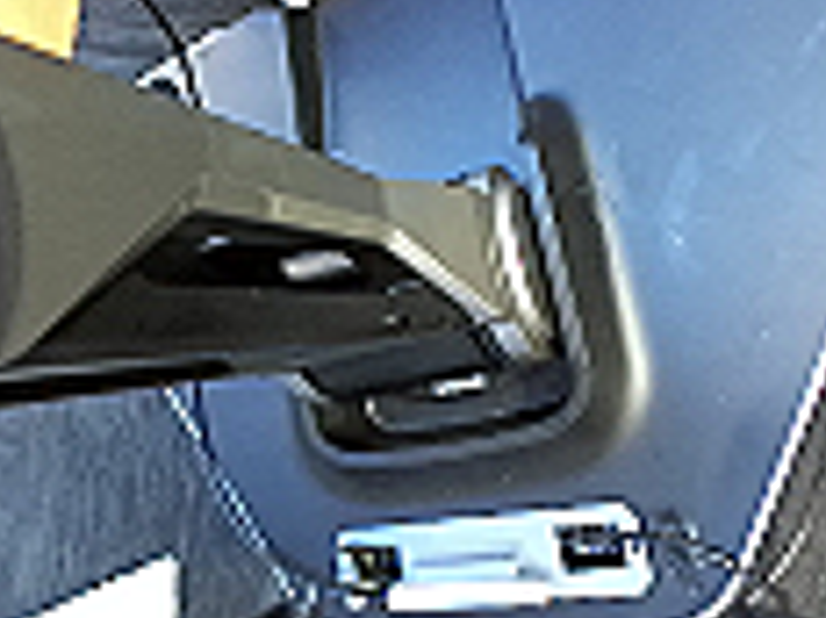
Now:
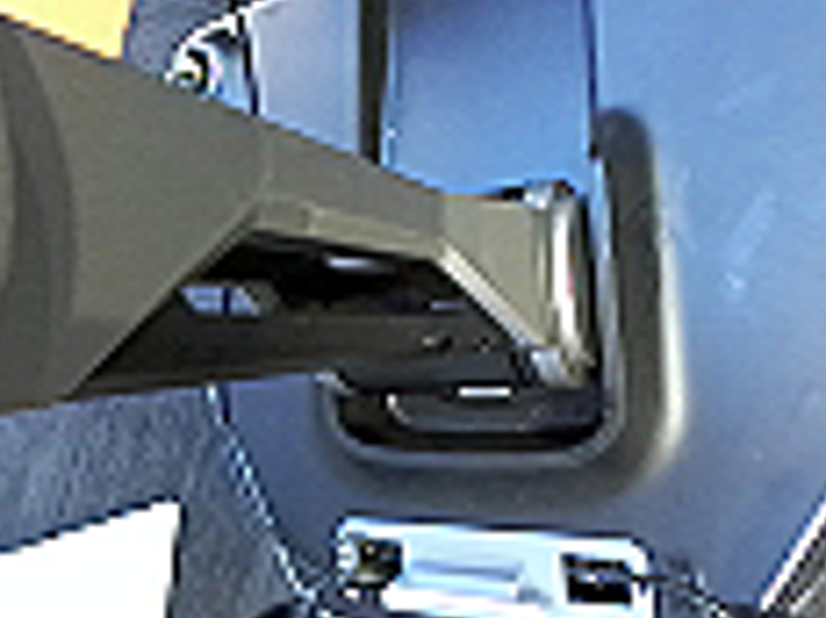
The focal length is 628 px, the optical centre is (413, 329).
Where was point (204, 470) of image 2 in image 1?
[198, 520]
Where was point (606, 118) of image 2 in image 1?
[533, 104]
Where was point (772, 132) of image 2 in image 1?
[686, 97]
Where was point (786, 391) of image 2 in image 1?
[738, 333]
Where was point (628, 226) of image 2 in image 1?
[566, 200]
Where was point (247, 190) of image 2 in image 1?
[193, 171]
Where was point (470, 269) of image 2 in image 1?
[417, 248]
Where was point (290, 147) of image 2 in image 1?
[232, 136]
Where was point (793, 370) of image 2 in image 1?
[741, 312]
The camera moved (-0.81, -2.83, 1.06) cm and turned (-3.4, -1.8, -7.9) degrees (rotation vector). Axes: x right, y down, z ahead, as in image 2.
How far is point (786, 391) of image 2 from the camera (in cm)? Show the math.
Match in image 1: (738, 333)
Lens distortion: small
Without the rotation = (738, 333) rotated by (3.4, 1.8, 7.9) degrees = (762, 342)
Disparity in y = 342 - 391 = -49 px
Pixels from centre = 342 - 329 = 13 px
Depth = (focal length × move down - pixels from centre × move ahead) / disparity = (628 × (-2.83) - 13 × 1.06) / (-49) = (-1777.24 - 13.78) / (-49) = -1791.02 / (-49) = 36.6 cm
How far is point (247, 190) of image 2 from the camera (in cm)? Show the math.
Match in image 1: (193, 171)
Lens distortion: small
Without the rotation = (193, 171) rotated by (3.4, 1.8, 7.9) degrees = (238, 105)
Disparity in y = 105 - 190 = -85 px
Pixels from centre = 105 - 329 = -224 px
Depth = (focal length × move down - pixels from centre × move ahead) / disparity = (628 × (-2.83) - (-224) × 1.06) / (-85) = (-1777.24 - (-237.44)) / (-85) = -1539.8 / (-85) = 18.1 cm
